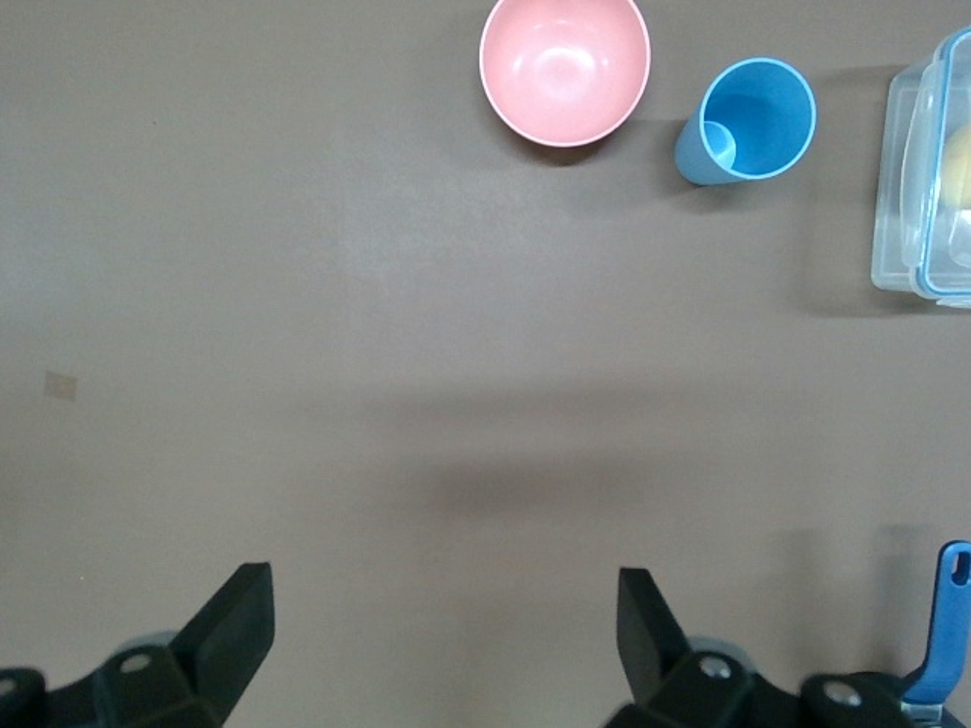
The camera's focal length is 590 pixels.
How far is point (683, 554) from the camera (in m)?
0.567
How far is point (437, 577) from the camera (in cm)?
57.3
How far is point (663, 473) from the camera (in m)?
0.557
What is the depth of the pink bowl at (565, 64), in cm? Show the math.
Actual size ≈ 13.5 cm
Edge pixels: (481, 73), (648, 73)
Apparent size = 648 − 481 = 167 px
Distance from the camera = focal length × actual size / apparent size = 590 × 13.5 / 167 = 47.7 cm
